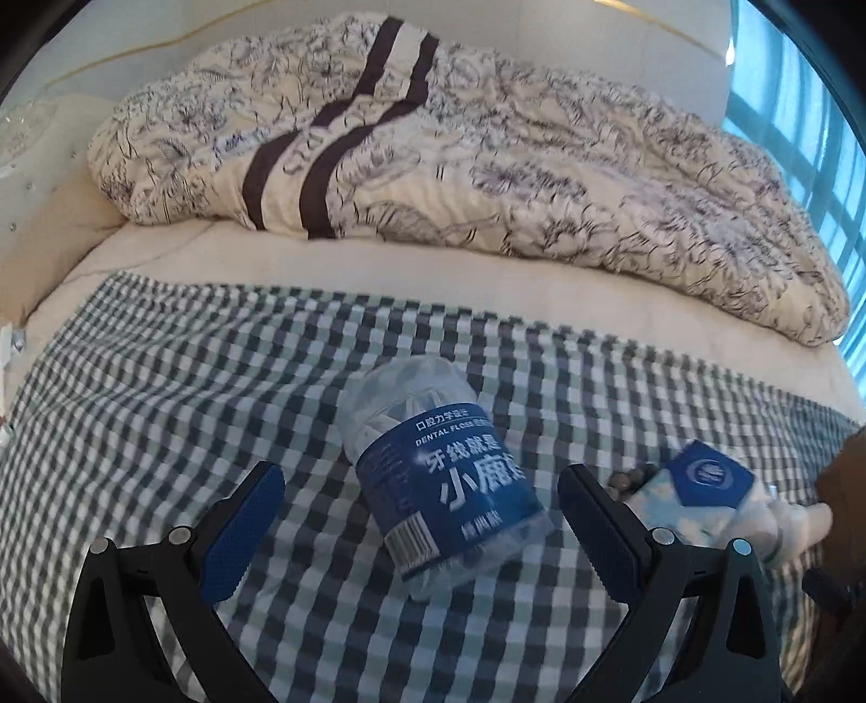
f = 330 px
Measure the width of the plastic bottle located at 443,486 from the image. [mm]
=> Approximately 53 millimetres
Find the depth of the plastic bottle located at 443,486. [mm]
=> Approximately 102 millimetres
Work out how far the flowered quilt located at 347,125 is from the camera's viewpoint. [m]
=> Approximately 0.374 metres
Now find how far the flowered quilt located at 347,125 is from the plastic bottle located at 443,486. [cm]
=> Approximately 48.6 centimetres
